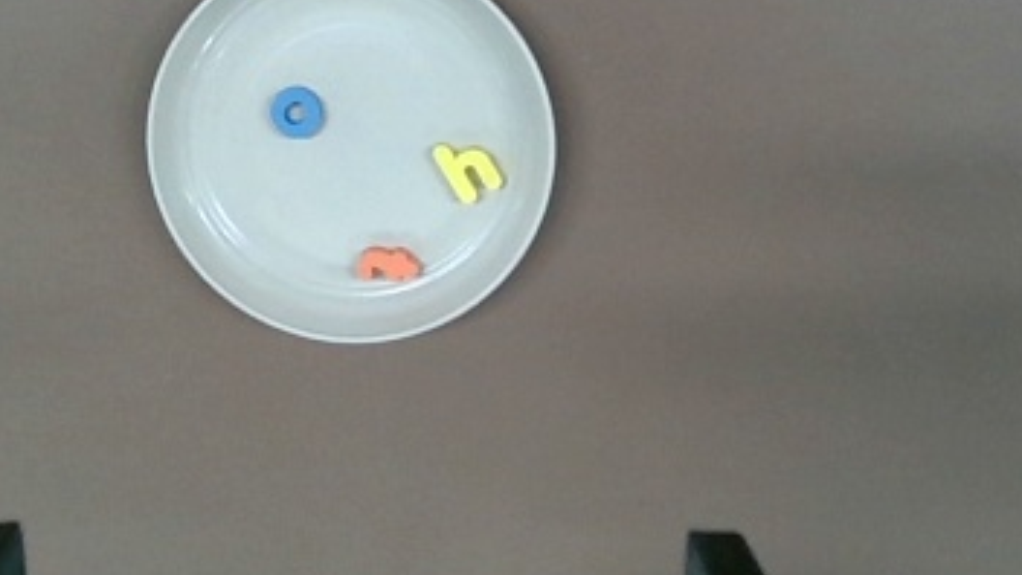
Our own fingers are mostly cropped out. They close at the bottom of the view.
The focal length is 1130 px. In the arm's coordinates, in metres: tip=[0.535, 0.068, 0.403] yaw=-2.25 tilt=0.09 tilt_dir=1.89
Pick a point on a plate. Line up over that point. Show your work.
Plate: at (352, 120)
Where the gripper would land: (451, 109)
Error right in the picture ≈ -0.050 m
Error up in the picture ≈ -0.005 m
Picture right, in the arm's axes = (cos(yaw), sin(yaw)) = (cos(-2.25), sin(-2.25)) = (-0.628, -0.778)
Picture up, in the arm's axes = (-sin(yaw), cos(yaw)) = (0.778, -0.628)
Move = error right × picture right + error up × picture up = -0.050 × (-0.628, -0.778) + (-0.005) × (0.778, -0.628) = (0.028, 0.042) m
Goal = tip + move = (0.535, 0.068) + (0.028, 0.042) = (0.563, 0.110) m
Distance to move = √(0.028² + 0.042²) = 0.050 m
Lined up to begin with (within 0.02 m)? 0.050 ≥ 0.02, so no
